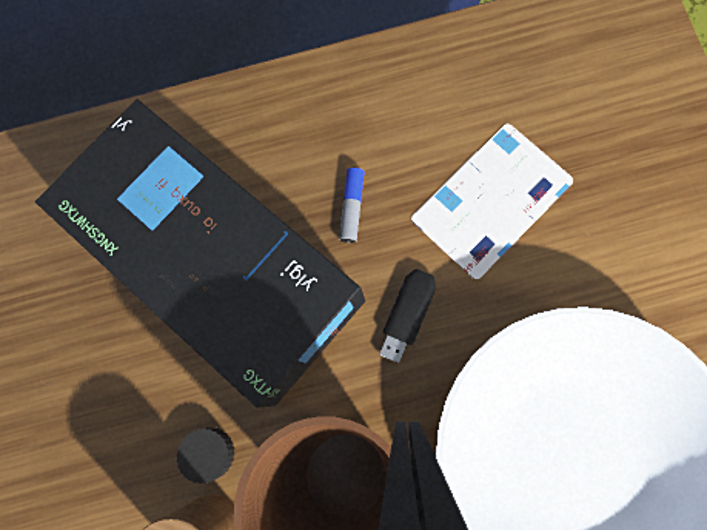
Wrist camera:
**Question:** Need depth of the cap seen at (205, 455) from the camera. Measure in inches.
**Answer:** Maybe 12.8 inches.

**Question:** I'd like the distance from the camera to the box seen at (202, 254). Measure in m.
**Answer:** The camera is 0.312 metres from the box seen at (202, 254).

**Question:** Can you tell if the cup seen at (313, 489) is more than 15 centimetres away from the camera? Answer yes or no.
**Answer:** Yes.

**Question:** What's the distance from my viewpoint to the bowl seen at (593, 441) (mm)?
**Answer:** The depth is 322 millimetres.

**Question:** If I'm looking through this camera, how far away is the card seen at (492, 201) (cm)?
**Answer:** The camera is 35.7 centimetres from the card seen at (492, 201).

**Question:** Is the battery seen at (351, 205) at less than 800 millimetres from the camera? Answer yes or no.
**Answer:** Yes.

